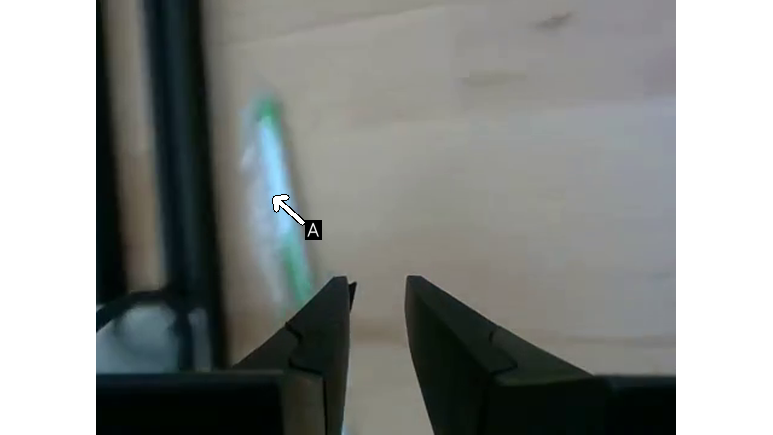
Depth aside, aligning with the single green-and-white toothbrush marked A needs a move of 38mm to the left and 5mm up.
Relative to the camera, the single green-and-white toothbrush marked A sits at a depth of 176mm.
